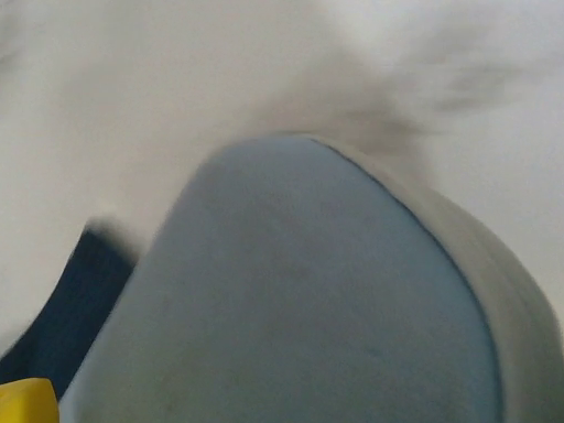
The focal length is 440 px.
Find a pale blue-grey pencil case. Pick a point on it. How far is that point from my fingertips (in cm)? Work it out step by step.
Where the fingertips would meet: pixel (260, 404), depth ≈ 9.3 cm
Pale blue-grey pencil case: pixel (324, 333), depth ≈ 9.2 cm
Forward = object depth - fingertip depth = 9.2 - 9.3 = -0.1 cm
Right of the fingertips ≈ 1.4 cm
Down from the fingertips ≈ -1.6 cm
Total distance = √(forward² + right² + down²) = √((-0.1)² + 1.4² + (-1.6)²) = 2.1 cm
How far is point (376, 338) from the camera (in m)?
0.087
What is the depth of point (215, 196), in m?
0.105
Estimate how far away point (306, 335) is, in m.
0.094
